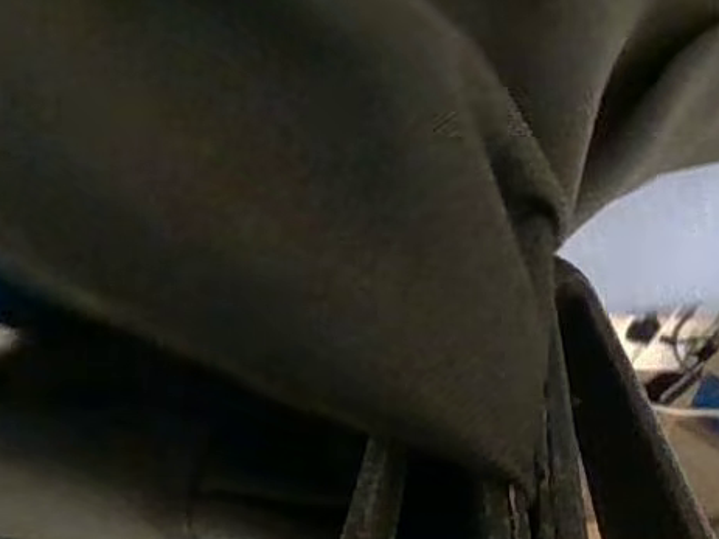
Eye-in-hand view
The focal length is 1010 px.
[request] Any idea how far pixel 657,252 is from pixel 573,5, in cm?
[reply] 17 centimetres
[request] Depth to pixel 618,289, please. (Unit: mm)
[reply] 406 millimetres
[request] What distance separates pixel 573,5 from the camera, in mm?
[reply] 264 millimetres
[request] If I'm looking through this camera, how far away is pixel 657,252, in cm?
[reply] 41 centimetres
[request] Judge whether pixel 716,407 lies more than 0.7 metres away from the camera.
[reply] yes
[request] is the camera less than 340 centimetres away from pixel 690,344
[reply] yes
